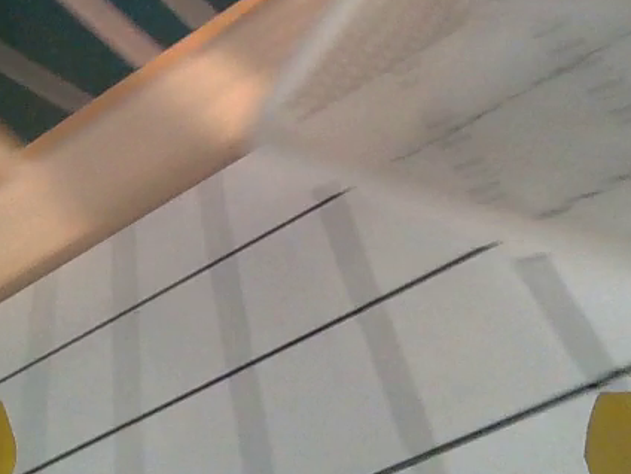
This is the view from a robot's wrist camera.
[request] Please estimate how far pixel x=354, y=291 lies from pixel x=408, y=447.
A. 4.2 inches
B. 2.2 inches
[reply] A
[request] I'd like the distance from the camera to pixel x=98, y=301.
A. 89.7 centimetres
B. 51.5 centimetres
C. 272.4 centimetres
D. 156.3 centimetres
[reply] B
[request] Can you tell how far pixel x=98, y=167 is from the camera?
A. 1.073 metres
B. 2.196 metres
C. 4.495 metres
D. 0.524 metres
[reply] D
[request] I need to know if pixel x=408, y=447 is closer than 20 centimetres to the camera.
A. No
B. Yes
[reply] A
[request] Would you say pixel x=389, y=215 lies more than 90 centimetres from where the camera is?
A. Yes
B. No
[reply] B
